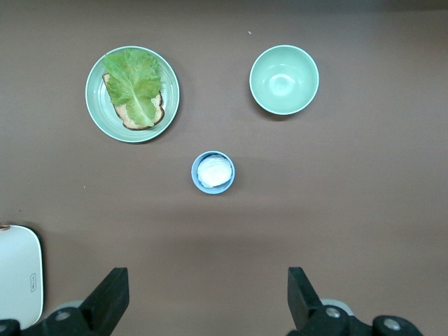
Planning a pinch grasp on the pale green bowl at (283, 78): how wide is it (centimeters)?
About 13.6 centimeters.

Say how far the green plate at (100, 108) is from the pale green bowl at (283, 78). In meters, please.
About 0.395 meters.

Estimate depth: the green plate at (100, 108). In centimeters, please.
About 57.8 centimeters.

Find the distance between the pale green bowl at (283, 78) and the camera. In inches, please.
About 22.3 inches.

